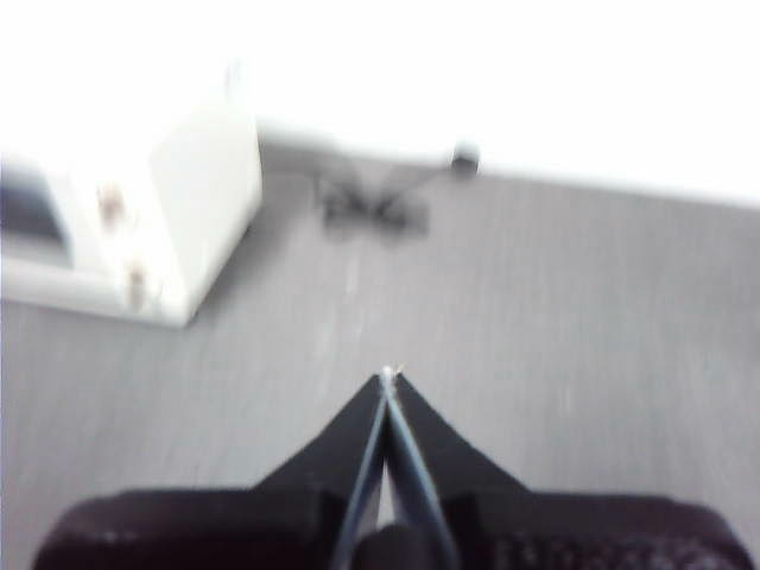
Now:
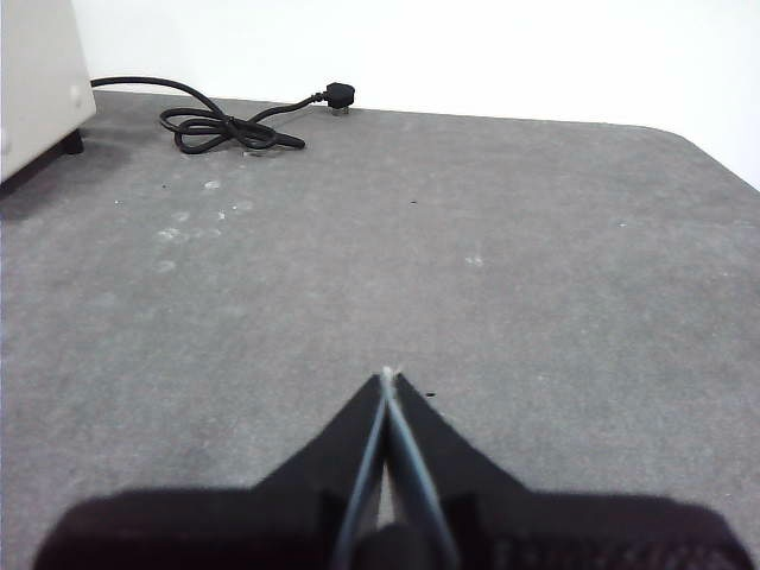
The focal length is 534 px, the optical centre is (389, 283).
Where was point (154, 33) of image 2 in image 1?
[309, 83]
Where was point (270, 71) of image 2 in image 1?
[407, 121]
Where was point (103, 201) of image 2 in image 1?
[276, 287]
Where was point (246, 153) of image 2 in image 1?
[384, 226]
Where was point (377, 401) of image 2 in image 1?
on the gripper
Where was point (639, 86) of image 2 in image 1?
out of view
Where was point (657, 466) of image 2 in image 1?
out of view
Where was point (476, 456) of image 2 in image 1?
on the gripper
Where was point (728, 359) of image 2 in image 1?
out of view
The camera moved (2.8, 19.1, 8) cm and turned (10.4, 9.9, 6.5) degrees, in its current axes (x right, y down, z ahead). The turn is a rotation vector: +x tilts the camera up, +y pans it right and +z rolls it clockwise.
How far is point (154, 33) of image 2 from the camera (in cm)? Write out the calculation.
Same point in image 1: (309, 83)
Lens distortion: small
Corrected for the turn = (309, 83) rotated by (-10.4, -9.9, -6.5) degrees = (201, 197)
Shift in y = 197 - 33 = 164 px
Pixels from centre = 197 - 283 = -86 px
Depth = (focal length × move down - pixels from centre × move ahead) / shift = (534 × 19.1 - (-86) × 8) / 164 = (10199.4 - (-688)) / 164 = 10887.4 / 164 = 66.4 cm
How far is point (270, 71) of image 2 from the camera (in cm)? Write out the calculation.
Same point in image 1: (407, 121)
Lens distortion: small
Corrected for the turn = (407, 121) rotated by (-10.4, -9.9, -6.5) degrees = (303, 225)
Shift in y = 225 - 71 = 154 px
Pixels from centre = 225 - 283 = -58 px
Depth = (focal length × move down - pixels from centre × move ahead) / shift = (534 × 19.1 - (-58) × 8) / 154 = (10199.4 - (-464)) / 154 = 10663.4 / 154 = 69.2 cm
